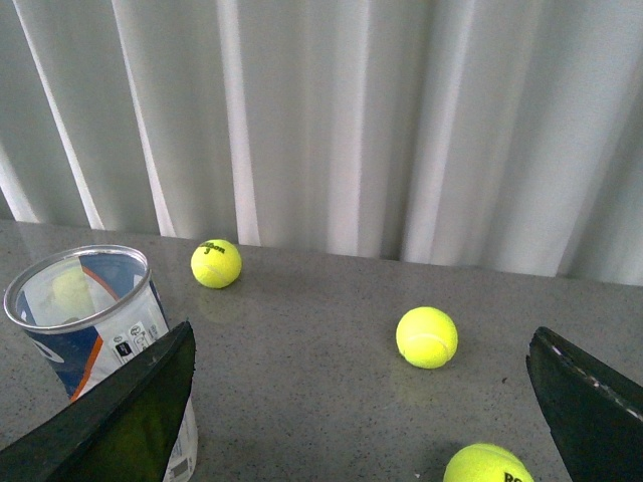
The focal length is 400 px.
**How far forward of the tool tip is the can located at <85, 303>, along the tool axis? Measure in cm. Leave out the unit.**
13.0

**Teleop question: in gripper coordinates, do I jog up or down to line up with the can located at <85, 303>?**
down

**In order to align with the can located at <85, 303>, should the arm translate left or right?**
left

